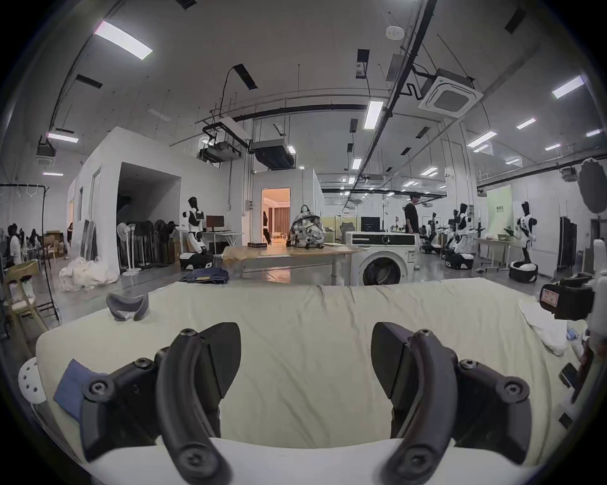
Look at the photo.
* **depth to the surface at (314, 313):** 0.65 m
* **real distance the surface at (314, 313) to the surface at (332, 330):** 0.14 m
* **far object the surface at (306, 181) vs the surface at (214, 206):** the surface at (306, 181)
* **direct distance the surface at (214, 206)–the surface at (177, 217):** 1.54 m
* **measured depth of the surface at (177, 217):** 4.16 m
